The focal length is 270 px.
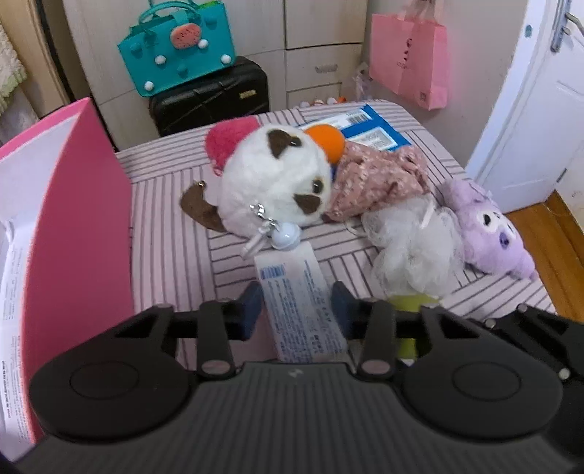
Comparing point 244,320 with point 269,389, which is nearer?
point 269,389

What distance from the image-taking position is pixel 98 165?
0.569ft

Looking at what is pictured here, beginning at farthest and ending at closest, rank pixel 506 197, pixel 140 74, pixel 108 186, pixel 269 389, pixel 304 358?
1. pixel 506 197
2. pixel 140 74
3. pixel 108 186
4. pixel 304 358
5. pixel 269 389

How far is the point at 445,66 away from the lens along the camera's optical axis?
1.926 ft

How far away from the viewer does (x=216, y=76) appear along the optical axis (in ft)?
2.23

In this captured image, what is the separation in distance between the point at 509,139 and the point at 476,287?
747 millimetres

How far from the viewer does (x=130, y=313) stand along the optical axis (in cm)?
16.7

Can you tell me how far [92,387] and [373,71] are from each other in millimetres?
1046

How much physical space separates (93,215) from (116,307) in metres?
0.07

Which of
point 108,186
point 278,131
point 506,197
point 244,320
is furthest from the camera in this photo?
point 506,197

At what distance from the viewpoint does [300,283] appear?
171mm

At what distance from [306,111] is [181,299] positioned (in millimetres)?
265

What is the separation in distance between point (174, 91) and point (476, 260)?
783mm

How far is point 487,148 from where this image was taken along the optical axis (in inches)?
25.25

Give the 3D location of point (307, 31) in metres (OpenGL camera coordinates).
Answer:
(0.046, 0.722, -0.825)

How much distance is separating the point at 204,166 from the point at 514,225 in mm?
1402

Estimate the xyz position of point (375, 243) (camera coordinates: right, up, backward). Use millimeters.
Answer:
(57, -13, -188)

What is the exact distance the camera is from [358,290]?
0.19 meters

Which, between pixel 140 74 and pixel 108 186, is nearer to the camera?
pixel 108 186

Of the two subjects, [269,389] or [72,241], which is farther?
[72,241]

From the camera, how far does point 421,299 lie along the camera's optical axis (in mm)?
154

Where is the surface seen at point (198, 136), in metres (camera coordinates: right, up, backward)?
(-0.113, 0.105, -0.297)

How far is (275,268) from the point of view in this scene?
0.579ft
